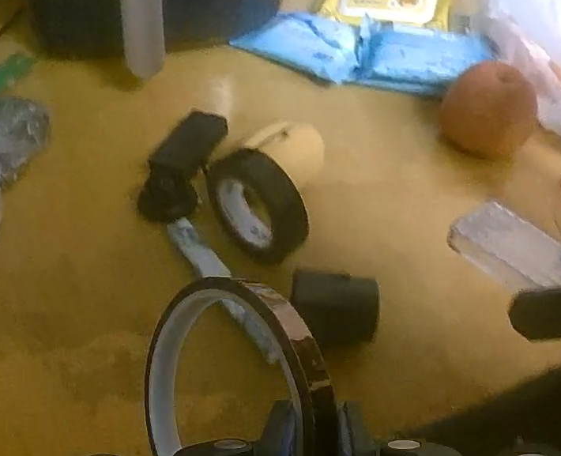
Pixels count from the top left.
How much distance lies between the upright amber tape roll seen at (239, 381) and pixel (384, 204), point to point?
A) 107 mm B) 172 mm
B
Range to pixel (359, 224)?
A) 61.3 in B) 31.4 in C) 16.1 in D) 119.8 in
C
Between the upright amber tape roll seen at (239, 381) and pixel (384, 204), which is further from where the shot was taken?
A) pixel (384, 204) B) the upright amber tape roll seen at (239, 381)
A
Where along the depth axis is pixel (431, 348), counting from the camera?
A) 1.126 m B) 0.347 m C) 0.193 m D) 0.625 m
B
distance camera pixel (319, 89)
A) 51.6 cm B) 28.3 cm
A
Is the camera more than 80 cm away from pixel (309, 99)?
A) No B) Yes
A
